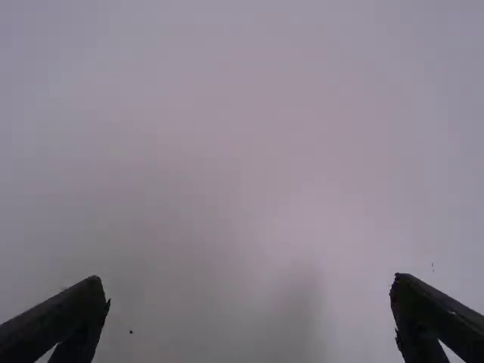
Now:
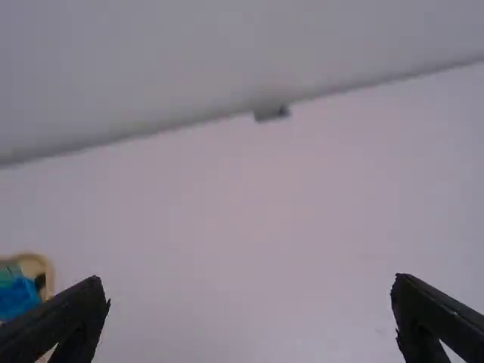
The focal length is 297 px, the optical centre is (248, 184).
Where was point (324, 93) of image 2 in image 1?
out of view
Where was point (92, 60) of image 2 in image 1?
out of view
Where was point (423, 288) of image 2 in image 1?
on the gripper
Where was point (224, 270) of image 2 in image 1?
[307, 121]
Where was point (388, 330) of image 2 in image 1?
out of view
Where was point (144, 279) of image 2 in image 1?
[132, 106]
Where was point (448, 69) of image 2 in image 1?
out of view
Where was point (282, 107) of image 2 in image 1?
out of view
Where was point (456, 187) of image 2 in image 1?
out of view
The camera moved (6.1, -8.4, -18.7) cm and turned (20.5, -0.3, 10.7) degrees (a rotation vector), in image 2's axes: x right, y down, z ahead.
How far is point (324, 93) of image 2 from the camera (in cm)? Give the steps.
Match in image 1: out of view, so can't triangulate
Estimated depth ≈ 58.2 cm
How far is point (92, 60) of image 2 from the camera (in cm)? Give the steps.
Match in image 1: out of view, so can't triangulate
Estimated depth ≈ 39.4 cm
